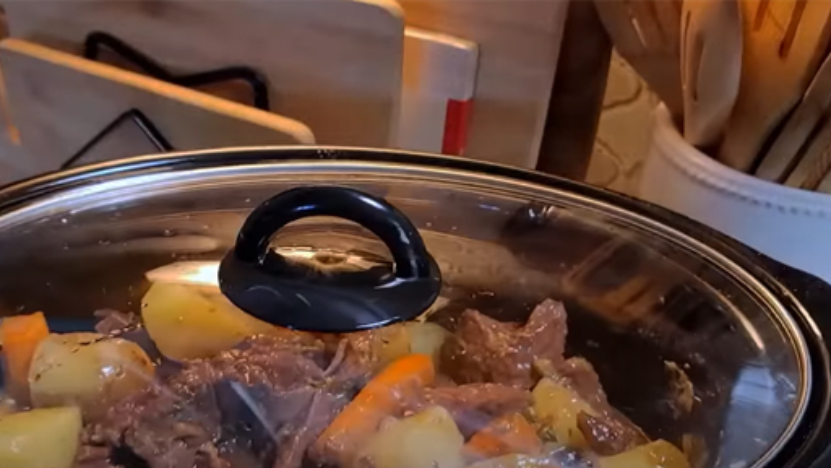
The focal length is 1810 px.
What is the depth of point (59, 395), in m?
0.641
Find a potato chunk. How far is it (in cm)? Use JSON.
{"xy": [17, 442], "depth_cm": 60.6}
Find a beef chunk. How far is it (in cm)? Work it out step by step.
Location: (258, 364)
Edges: (169, 379), (323, 356)
Apparent size = sqrt((323 - 169)^2 + (379 - 356)^2) = 156 px
Actual size: about 5.5 cm
Depth = focal length * actual size / apparent size = 1810 * 5.5 / 156 = 63.8 cm
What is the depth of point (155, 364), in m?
0.660
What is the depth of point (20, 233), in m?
0.696
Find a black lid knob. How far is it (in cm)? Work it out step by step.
Location: (322, 288)
Edges: (223, 262), (440, 272)
Apparent size = sqrt((440 - 223)^2 + (272 - 262)^2) = 217 px
Actual size: about 7.5 cm
Depth = focal length * actual size / apparent size = 1810 * 7.5 / 217 = 62.6 cm
